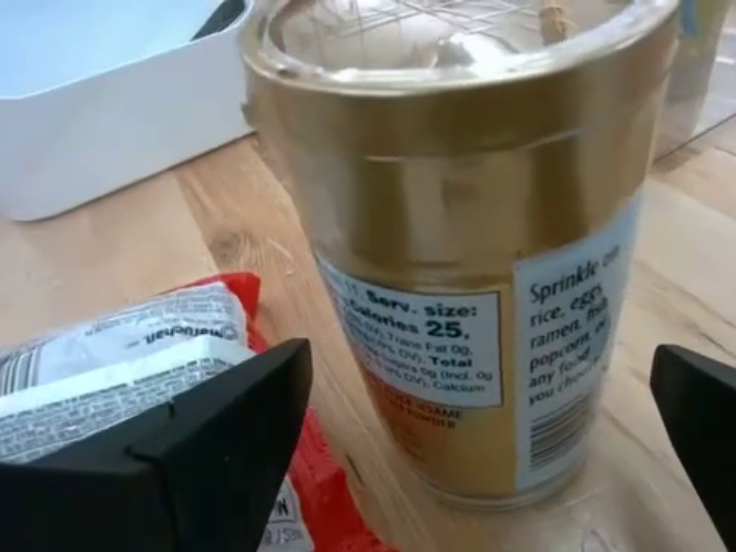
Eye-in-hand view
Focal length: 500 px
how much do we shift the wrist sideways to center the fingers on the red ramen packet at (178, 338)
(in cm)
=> Looks like 8.2 cm left.
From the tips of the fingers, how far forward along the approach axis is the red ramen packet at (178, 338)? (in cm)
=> Around 2.5 cm to go.
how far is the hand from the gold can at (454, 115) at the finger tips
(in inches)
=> About 2.6 in.
